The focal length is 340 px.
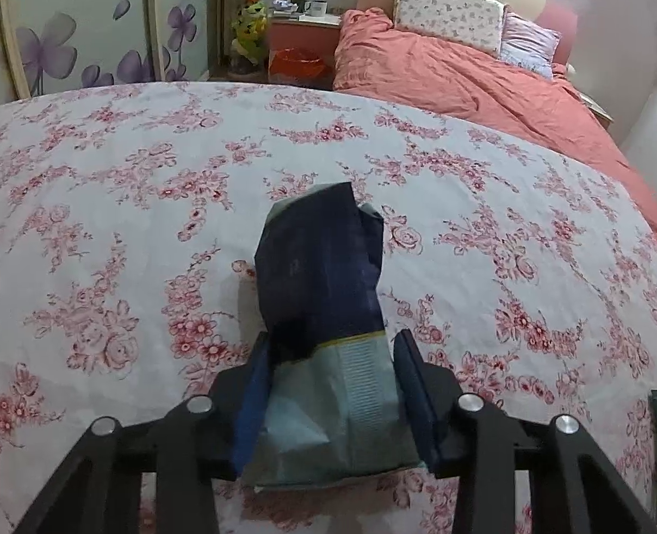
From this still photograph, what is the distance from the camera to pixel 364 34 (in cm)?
125.4

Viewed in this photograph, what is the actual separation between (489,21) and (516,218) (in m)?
1.941

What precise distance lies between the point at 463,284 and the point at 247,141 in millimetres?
161

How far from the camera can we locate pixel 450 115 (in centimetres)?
80.9

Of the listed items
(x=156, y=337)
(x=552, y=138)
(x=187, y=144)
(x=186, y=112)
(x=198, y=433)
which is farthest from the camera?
(x=552, y=138)

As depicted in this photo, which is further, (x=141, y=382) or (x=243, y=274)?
(x=243, y=274)

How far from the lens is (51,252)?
5.42 inches

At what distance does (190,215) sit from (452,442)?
0.156 meters

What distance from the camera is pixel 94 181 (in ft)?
0.564

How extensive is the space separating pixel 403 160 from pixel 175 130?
0.164m

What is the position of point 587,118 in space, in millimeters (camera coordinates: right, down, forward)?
(1320, -757, 1202)

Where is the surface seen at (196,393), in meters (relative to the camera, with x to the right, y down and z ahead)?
(-0.050, 0.048, 0.113)

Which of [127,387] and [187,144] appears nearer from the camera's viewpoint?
[127,387]

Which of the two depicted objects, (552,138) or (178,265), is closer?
(178,265)

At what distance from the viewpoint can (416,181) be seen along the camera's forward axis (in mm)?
205

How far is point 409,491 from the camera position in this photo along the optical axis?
100 mm

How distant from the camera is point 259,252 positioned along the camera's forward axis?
0.122 m

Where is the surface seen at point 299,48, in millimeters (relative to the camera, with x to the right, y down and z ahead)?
(-162, -1182, 1533)

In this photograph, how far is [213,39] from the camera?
5.456 ft

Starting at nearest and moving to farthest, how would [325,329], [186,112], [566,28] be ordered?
[325,329] < [186,112] < [566,28]

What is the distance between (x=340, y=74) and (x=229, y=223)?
112.7 cm

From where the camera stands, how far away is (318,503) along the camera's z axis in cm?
9.5

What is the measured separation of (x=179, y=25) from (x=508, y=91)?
158.5cm
